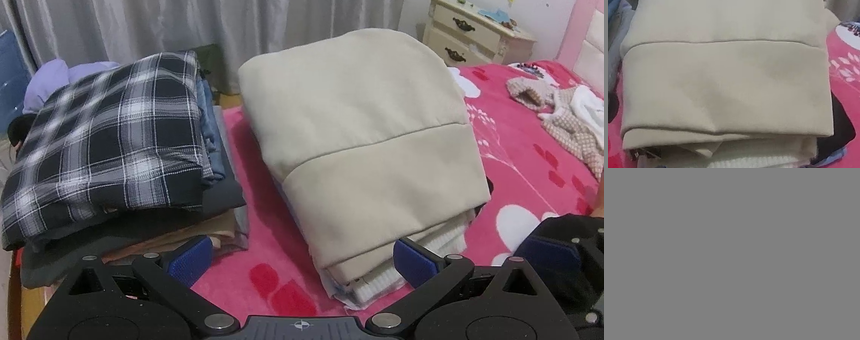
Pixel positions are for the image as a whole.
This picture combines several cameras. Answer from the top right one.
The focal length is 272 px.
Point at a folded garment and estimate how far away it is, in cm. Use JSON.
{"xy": [724, 46], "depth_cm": 24.4}
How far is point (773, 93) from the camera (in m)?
0.237
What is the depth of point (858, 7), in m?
1.360
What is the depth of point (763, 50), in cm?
24.4
